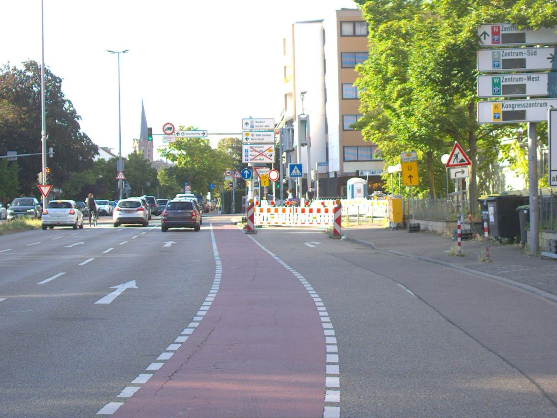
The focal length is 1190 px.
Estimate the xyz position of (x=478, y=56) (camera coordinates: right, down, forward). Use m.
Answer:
(4.63, -3.49, 27.60)

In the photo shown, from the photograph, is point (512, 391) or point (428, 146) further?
point (428, 146)

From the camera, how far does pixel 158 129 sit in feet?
230

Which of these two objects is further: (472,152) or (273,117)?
(273,117)

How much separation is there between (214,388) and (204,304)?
702 centimetres

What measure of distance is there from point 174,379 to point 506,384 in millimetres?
2757

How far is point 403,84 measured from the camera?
40.9m

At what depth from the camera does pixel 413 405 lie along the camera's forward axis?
880cm

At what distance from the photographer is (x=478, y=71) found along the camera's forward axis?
27.3m

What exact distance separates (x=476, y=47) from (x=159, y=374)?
1775 centimetres

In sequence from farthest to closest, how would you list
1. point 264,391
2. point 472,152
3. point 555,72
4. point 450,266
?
point 472,152 > point 555,72 > point 450,266 > point 264,391

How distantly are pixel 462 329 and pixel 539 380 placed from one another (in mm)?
3814

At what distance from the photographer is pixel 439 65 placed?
90.1 feet

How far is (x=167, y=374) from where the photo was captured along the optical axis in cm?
1023

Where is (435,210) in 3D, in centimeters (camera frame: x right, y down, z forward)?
(594, 7, 4520)

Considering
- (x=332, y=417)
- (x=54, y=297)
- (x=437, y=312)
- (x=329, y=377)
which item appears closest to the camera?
(x=332, y=417)

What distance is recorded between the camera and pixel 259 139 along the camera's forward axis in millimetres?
70649

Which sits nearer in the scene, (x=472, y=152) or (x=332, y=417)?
(x=332, y=417)

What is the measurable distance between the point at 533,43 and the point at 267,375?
17.9 m

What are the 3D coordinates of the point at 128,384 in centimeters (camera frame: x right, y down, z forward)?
(-122, 141, 968)

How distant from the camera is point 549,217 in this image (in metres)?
28.9

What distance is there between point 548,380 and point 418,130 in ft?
103

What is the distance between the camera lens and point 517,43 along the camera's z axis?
26520 millimetres
